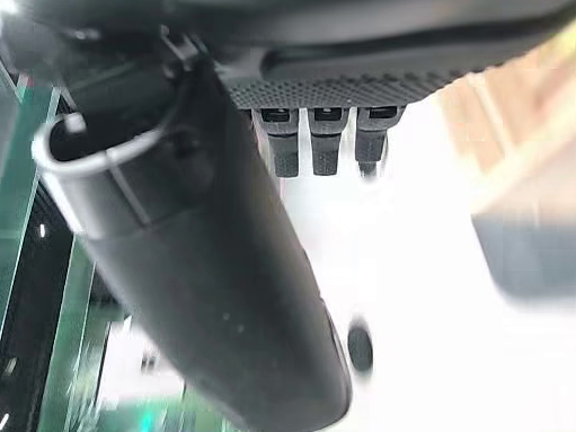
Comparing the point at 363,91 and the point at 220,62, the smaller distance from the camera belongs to the point at 220,62.
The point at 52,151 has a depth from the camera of 5.4 centimetres.
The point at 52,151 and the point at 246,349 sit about 5.5 centimetres from each other.
